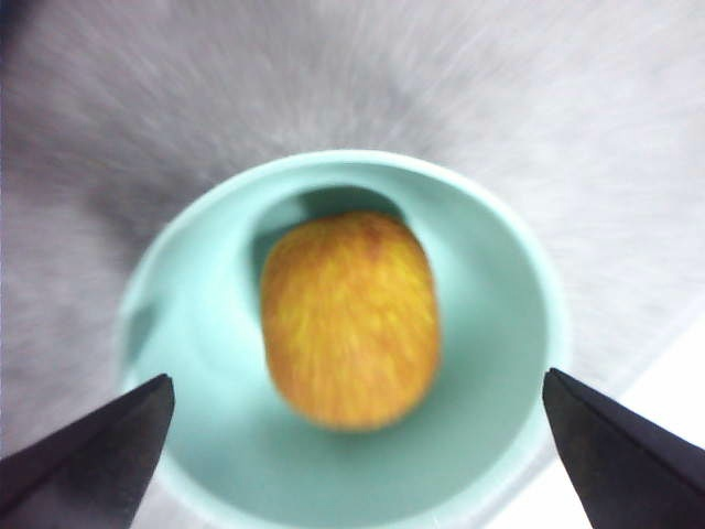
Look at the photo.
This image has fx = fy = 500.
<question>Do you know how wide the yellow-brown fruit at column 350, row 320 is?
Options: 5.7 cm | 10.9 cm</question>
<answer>5.7 cm</answer>
